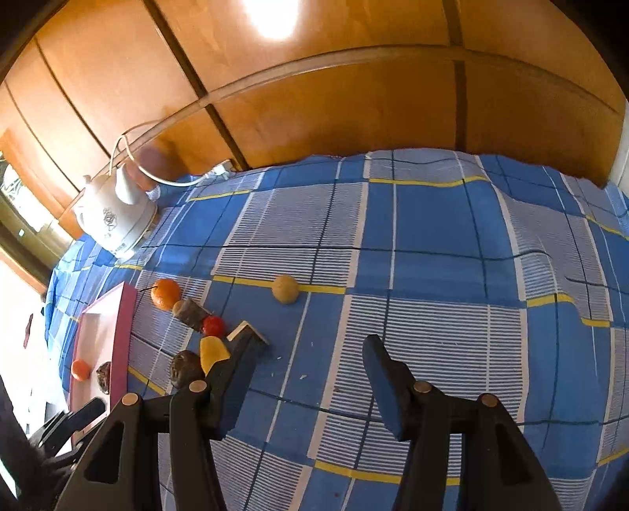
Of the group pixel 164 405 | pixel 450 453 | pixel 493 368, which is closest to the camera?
pixel 164 405

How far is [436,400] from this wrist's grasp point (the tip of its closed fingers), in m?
0.08

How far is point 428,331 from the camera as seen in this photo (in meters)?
0.18

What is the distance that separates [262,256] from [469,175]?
0.918ft

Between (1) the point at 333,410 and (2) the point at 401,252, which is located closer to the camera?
(1) the point at 333,410

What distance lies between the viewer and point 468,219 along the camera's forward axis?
21.9cm

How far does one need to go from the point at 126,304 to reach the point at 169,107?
0.35 m

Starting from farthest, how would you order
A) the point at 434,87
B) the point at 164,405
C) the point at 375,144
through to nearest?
the point at 375,144, the point at 434,87, the point at 164,405

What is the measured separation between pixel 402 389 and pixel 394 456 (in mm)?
119

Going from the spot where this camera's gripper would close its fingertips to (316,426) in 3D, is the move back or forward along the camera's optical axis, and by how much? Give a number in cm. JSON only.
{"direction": "forward", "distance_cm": 3.9}

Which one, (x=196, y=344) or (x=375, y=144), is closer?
(x=196, y=344)

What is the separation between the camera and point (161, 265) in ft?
1.10

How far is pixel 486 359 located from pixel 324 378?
14.0 cm

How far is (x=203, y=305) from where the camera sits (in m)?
0.27

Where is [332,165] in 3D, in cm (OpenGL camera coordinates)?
(3.4, 15.9, -32.5)

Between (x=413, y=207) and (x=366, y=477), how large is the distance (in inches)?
10.66

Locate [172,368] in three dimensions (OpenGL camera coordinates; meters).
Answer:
(-0.141, -0.097, -0.208)

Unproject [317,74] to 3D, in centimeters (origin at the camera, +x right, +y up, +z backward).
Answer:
(1.1, 27.6, -24.8)

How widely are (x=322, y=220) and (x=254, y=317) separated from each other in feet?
0.44

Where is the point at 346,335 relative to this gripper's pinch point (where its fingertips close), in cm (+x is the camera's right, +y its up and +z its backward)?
(3.1, -1.6, -7.4)

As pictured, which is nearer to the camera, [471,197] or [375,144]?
[471,197]

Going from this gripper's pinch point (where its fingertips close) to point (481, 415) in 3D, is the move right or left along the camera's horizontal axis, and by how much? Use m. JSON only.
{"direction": "right", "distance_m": 0.055}

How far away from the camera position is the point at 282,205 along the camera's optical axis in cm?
31.8

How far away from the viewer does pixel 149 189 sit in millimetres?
521

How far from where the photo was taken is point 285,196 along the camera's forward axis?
0.33 meters

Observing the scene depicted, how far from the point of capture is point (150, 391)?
0.22 m

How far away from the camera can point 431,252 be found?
0.22 meters
